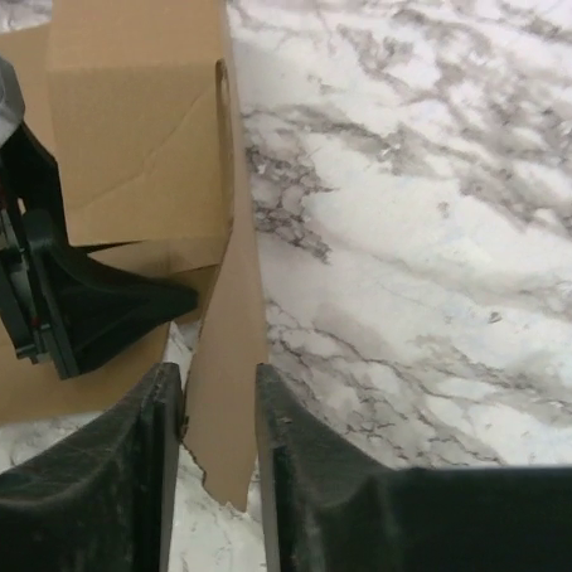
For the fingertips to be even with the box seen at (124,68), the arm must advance 0.095m.
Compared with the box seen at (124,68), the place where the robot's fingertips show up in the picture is lower.
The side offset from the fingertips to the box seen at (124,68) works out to 0.032m left.
